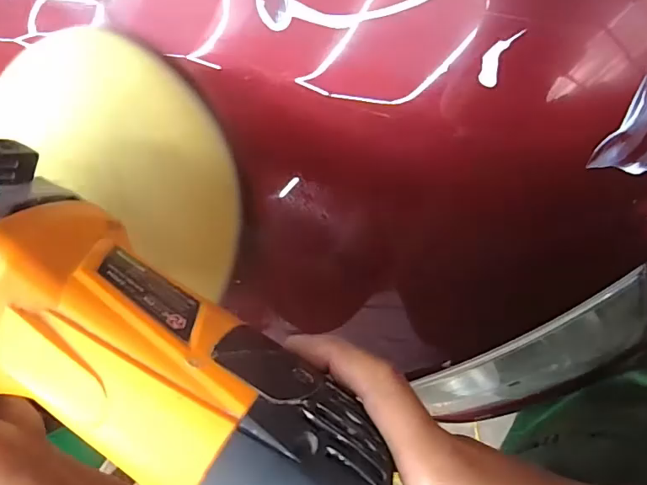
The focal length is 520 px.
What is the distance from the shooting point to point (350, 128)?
14.72 inches

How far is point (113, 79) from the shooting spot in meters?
0.280

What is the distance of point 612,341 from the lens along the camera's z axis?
431 mm

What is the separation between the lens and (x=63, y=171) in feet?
0.967

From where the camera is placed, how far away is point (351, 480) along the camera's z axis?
17.0 centimetres

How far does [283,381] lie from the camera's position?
18.5 cm

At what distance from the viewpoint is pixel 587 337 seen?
433 millimetres

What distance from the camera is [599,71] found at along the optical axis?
1.096ft

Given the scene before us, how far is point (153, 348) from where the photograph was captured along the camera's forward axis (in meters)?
0.177
